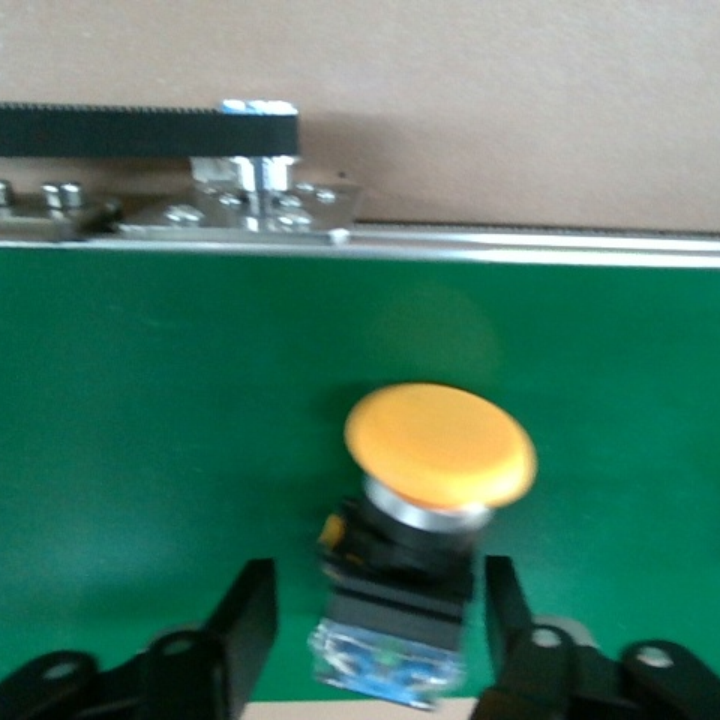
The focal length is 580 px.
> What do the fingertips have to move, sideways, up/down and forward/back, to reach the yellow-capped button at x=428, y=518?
13mm right, 30mm up, 29mm back
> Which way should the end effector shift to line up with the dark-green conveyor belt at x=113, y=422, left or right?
Left
